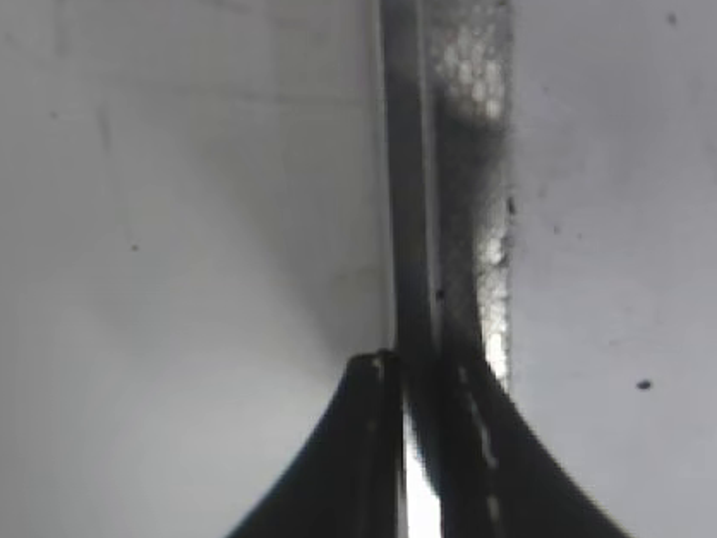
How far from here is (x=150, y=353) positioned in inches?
4.86

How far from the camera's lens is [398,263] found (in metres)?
0.112

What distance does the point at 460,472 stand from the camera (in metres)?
0.091

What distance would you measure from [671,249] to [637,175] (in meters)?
0.012

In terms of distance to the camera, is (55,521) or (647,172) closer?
(647,172)

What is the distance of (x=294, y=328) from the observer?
0.398 ft

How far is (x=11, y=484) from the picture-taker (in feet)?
0.433

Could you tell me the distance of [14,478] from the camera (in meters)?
0.132

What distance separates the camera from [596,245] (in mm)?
112

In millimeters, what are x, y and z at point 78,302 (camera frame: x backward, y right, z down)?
(-120, -39, 4)

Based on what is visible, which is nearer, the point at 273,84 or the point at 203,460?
the point at 273,84

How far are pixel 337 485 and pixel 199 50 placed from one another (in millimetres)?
55

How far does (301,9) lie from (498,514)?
0.200 feet

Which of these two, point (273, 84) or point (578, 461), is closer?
point (273, 84)

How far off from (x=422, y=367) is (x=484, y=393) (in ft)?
0.044

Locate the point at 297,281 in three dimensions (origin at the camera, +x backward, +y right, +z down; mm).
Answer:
(-117, -8, 2)

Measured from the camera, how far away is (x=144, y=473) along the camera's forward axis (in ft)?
0.433

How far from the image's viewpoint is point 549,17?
9.8cm

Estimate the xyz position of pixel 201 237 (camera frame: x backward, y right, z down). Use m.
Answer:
(-0.116, -0.021, -0.004)

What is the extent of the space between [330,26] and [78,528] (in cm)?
8.7

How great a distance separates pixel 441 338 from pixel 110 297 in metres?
0.046
